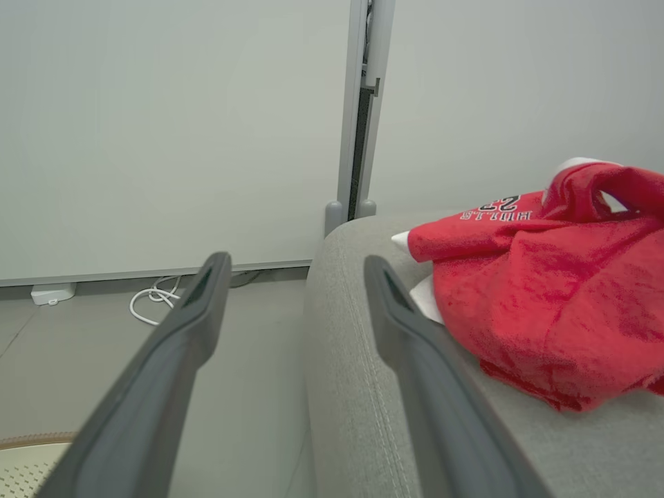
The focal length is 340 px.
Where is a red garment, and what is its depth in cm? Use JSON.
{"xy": [584, 289], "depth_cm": 20.7}
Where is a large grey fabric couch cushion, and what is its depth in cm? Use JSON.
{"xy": [651, 447], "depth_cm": 19.9}
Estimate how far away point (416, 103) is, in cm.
66.9
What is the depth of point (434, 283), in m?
0.30
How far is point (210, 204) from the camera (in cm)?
74.2
